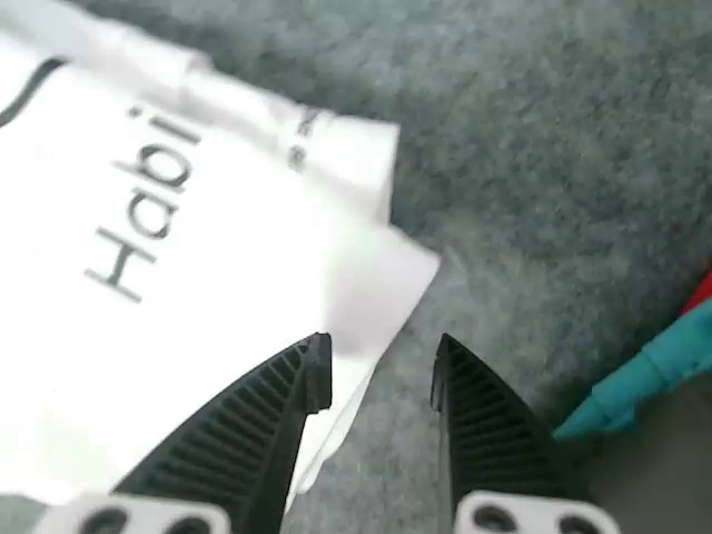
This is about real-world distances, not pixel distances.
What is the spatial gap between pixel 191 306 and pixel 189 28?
84 mm

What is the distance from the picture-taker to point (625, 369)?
15.9 centimetres

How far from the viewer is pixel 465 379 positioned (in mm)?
111

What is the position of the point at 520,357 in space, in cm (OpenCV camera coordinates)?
(5.7, 3.2, 17.3)

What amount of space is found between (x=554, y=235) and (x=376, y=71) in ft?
0.24

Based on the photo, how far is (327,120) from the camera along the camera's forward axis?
14.4 cm

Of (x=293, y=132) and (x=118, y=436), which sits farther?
(x=118, y=436)

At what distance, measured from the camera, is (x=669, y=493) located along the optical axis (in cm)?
12.9

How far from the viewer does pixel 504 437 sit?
9.3 centimetres

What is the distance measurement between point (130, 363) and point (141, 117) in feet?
0.28

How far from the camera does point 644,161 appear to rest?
0.480ft

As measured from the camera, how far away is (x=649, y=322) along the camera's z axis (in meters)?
0.17

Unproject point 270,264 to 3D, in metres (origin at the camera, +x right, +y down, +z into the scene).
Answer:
(-0.026, 0.000, 0.160)

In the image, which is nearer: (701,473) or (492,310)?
(701,473)

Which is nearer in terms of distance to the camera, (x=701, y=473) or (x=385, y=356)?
(x=701, y=473)

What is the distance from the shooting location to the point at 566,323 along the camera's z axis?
0.17 metres

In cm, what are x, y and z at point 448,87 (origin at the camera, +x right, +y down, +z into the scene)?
(2.7, -4.9, 14.1)

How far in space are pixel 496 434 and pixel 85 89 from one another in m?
0.14

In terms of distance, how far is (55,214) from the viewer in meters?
0.16

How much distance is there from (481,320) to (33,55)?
6.10 inches

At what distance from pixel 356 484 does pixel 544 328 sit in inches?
3.70
